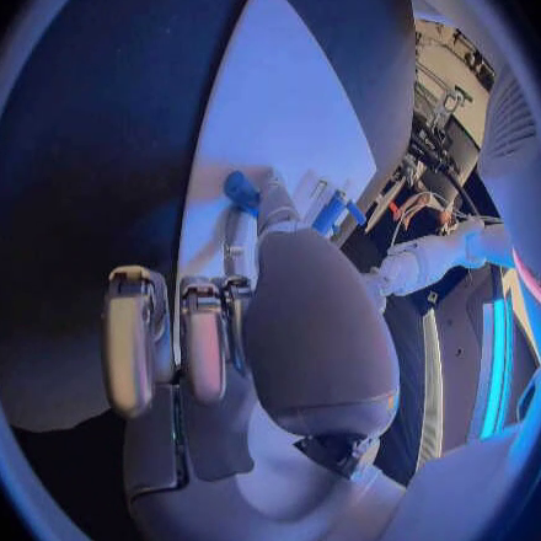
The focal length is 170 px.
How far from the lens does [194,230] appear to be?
103 mm

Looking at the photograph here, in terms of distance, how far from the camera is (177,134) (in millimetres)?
58

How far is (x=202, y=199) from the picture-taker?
91mm

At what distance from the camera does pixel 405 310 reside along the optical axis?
1838 mm

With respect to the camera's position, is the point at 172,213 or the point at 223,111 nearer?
the point at 223,111

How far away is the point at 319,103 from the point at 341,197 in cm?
10.3

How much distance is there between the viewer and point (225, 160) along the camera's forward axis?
8.3cm

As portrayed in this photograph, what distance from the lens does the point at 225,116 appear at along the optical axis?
65 millimetres

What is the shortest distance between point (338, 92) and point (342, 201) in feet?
0.329

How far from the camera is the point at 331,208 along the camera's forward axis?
0.180 m

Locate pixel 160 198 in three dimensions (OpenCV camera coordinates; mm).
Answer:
(-58, -30, 73)

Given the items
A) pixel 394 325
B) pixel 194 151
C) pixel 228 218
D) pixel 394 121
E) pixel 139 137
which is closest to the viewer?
pixel 139 137

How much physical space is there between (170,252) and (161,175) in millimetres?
48

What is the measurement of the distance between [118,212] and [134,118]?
0.038 metres

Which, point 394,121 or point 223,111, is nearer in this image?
point 223,111

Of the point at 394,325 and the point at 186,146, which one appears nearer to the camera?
the point at 186,146

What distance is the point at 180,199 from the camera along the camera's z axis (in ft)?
0.270

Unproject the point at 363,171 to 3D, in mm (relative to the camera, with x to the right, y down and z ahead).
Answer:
(170, -141, 253)

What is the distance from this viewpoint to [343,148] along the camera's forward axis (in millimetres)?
157

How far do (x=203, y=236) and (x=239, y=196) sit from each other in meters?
0.036

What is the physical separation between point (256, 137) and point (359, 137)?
0.158m

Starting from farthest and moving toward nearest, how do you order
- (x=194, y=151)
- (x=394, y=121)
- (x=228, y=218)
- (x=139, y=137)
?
(x=394, y=121)
(x=228, y=218)
(x=194, y=151)
(x=139, y=137)

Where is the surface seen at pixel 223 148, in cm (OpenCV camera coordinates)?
(-2.5, -5.2, 7.7)
